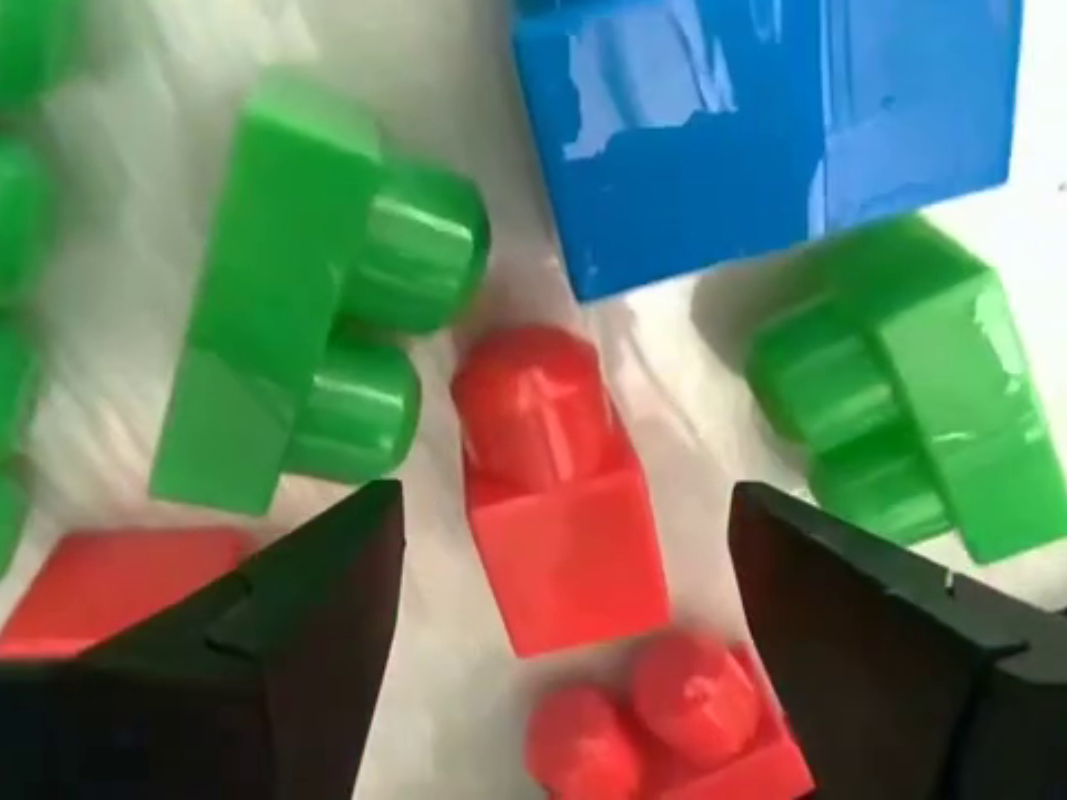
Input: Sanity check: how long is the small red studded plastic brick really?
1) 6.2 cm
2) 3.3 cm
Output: 1
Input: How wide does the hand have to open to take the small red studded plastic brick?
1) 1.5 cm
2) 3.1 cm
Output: 2
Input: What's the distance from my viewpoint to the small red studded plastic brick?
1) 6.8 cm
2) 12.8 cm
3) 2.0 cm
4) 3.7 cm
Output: 2
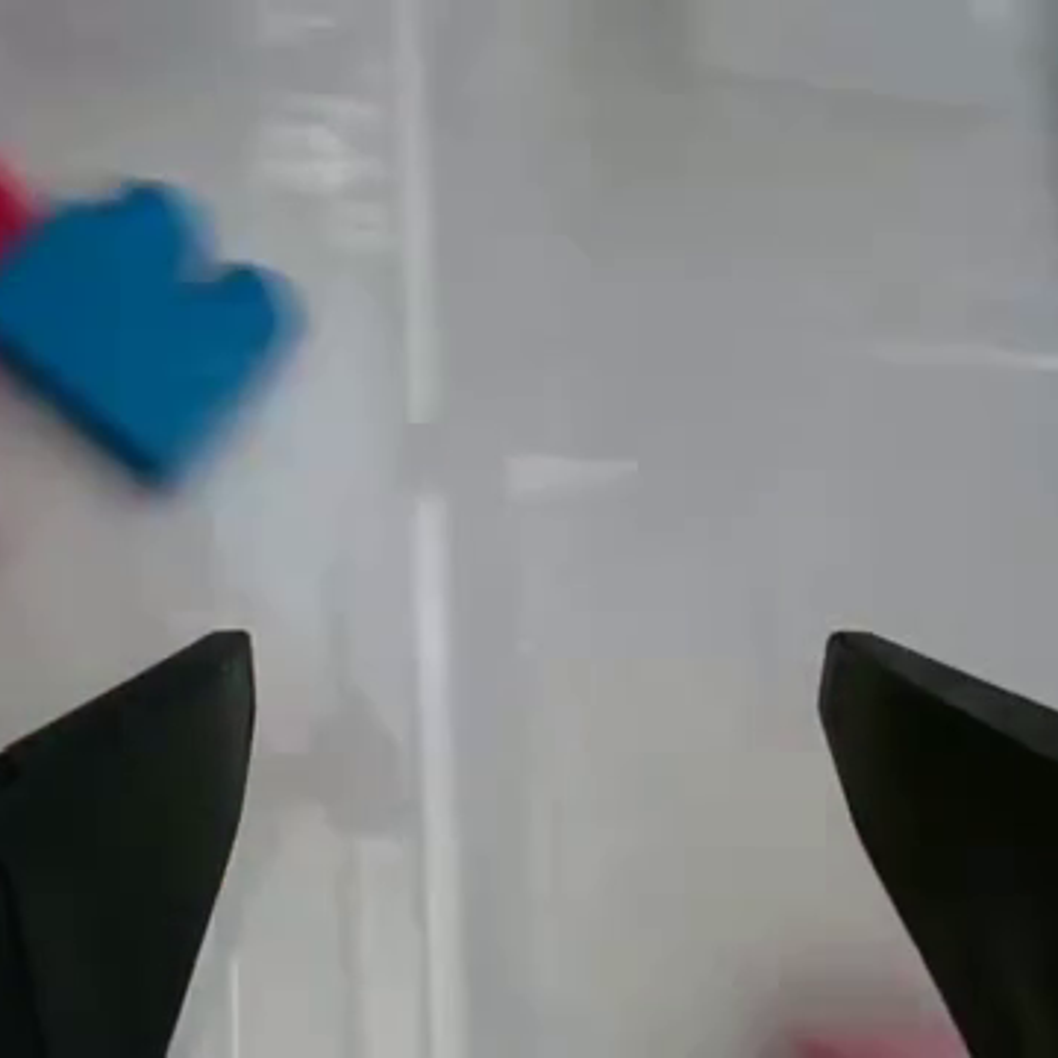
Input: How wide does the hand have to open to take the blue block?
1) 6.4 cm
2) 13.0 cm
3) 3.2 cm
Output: 1
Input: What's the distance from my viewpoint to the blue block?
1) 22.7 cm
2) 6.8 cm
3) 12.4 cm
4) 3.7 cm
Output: 1
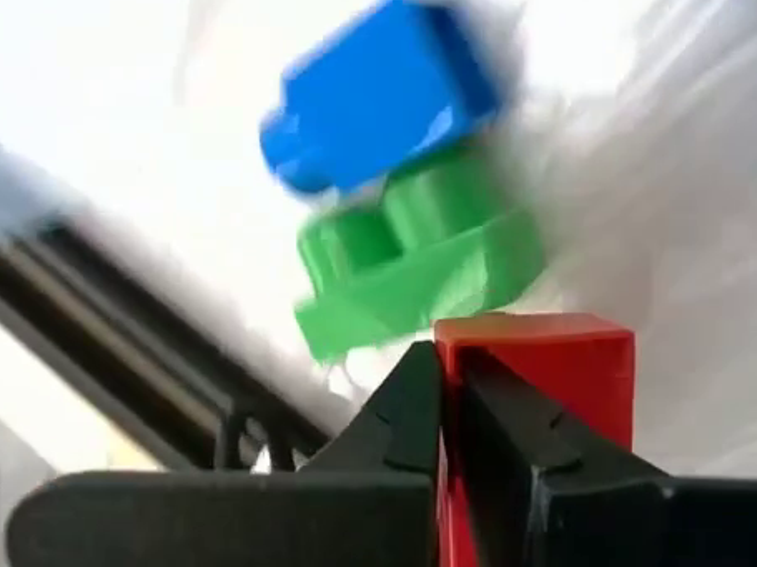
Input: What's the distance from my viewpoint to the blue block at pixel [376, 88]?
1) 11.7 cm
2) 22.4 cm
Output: 1
